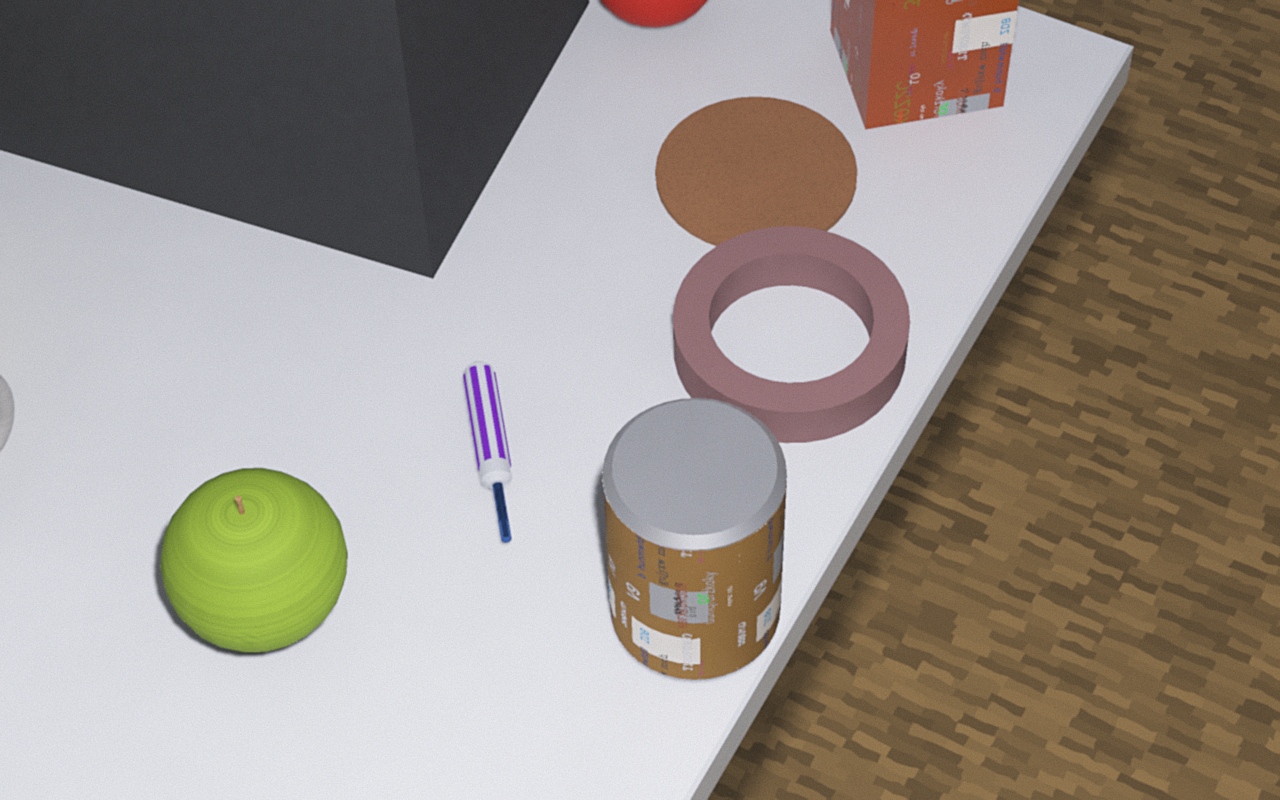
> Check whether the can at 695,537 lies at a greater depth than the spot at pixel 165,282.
Nope
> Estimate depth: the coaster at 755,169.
122.5 cm
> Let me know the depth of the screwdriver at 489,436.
111.8 cm
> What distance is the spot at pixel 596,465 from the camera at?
112.5 cm
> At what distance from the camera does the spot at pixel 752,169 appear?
122.5 cm
